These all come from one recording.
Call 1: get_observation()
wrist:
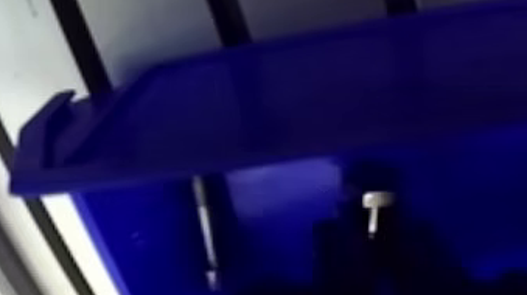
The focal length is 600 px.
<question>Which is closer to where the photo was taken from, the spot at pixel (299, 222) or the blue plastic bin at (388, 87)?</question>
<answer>the blue plastic bin at (388, 87)</answer>
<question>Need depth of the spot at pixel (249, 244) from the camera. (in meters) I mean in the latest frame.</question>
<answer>about 0.209 meters</answer>
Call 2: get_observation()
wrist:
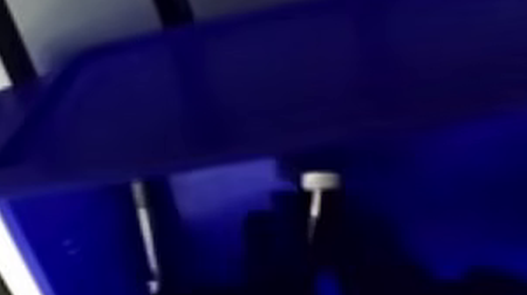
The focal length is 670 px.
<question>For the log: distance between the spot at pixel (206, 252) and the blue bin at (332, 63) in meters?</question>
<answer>about 0.097 meters</answer>
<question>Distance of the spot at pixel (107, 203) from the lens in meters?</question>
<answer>about 0.190 meters</answer>
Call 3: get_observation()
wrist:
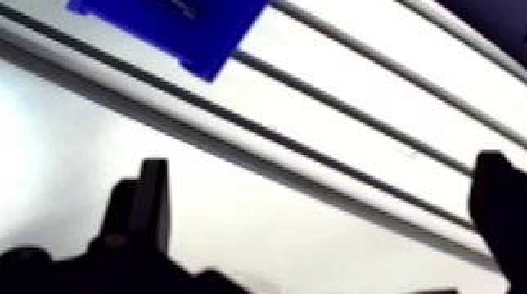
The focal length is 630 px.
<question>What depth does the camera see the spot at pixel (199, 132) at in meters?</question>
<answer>about 0.500 meters</answer>
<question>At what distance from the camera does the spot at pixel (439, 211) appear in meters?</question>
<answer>about 0.576 meters</answer>
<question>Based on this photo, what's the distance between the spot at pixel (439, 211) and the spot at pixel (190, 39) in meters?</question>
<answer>about 0.297 meters</answer>
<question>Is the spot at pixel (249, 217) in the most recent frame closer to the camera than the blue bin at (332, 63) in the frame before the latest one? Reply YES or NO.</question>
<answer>NO</answer>
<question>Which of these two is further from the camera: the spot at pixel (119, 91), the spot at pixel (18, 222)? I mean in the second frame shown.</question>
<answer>the spot at pixel (18, 222)</answer>
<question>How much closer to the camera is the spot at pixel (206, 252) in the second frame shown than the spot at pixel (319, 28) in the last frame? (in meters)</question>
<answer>0.251 meters</answer>
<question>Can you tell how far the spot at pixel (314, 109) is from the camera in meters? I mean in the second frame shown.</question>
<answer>about 0.114 meters</answer>
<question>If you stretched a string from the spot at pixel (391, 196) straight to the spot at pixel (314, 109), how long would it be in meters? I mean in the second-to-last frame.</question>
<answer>about 0.087 meters</answer>
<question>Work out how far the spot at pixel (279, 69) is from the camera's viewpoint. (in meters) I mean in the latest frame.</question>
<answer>about 0.478 meters</answer>
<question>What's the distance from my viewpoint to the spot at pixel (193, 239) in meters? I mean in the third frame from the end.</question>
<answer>about 0.206 meters</answer>
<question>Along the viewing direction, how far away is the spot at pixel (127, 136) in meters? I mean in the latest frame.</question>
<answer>about 0.482 meters</answer>
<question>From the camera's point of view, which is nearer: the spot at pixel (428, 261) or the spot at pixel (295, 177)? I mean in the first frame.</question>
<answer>the spot at pixel (428, 261)</answer>
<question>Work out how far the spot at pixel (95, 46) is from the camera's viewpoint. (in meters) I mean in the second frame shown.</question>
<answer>about 0.179 meters</answer>
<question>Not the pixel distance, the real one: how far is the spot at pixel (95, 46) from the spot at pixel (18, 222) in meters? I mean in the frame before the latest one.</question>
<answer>about 0.052 meters</answer>
